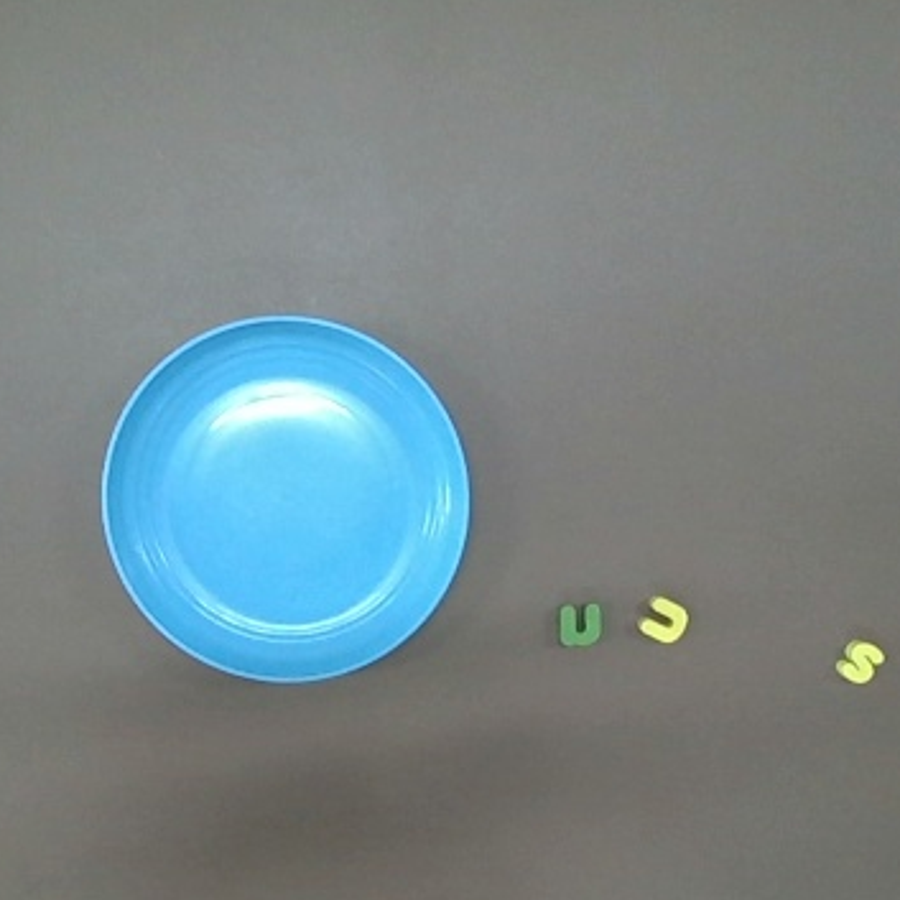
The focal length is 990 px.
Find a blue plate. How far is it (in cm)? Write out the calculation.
Pixel: (284, 488)
Edges: (285, 317), (285, 682)
Apparent size = 682 − 317 = 365 px
True size ≈ 19.6 cm
Depth = focal length × true size / apparent size = 990 × 19.6 / 365 = 53.2 cm
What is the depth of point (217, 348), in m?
0.525
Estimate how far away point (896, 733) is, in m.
0.592
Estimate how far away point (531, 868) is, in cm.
59.5
